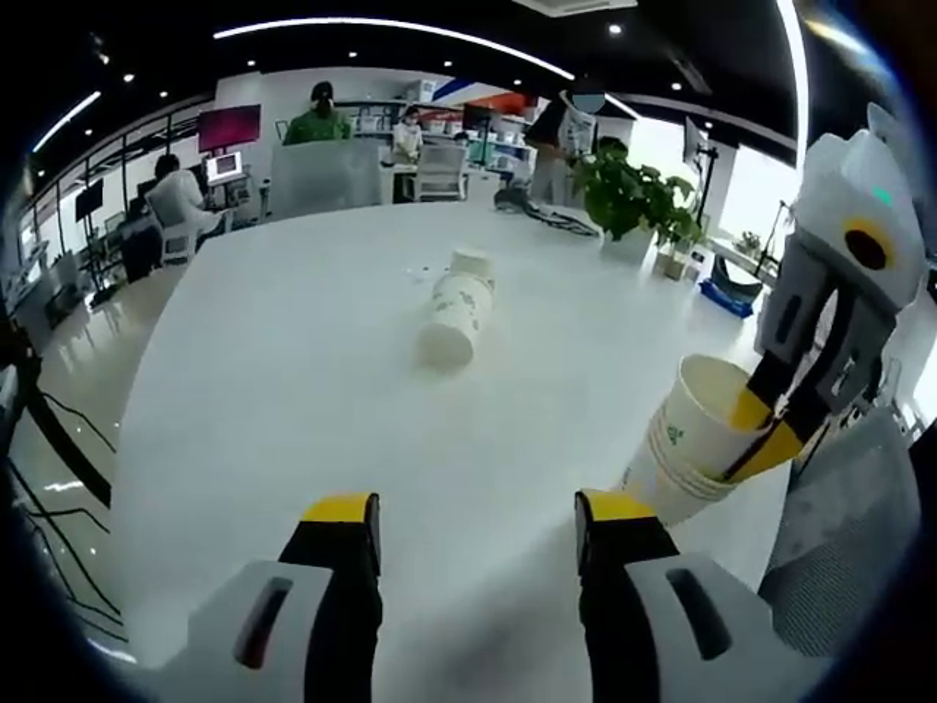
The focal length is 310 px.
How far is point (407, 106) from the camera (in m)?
3.864
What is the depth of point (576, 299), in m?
0.483
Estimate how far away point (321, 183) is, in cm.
94.4
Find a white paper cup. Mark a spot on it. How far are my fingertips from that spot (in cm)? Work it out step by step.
Where the fingertips would meet: pixel (470, 468), depth ≈ 12.4 cm
White paper cup: pixel (460, 306), depth ≈ 29.5 cm
Forward = object depth - fingertip depth = 29.5 - 12.4 = 17.1 cm
Right of the fingertips ≈ -1.2 cm
Down from the fingertips ≈ -9.1 cm
Distance = sqrt(forward^2 + right^2 + down^2) = sqrt(17.1^2 + (-1.2)^2 + (-9.1)^2) = 19.4 cm
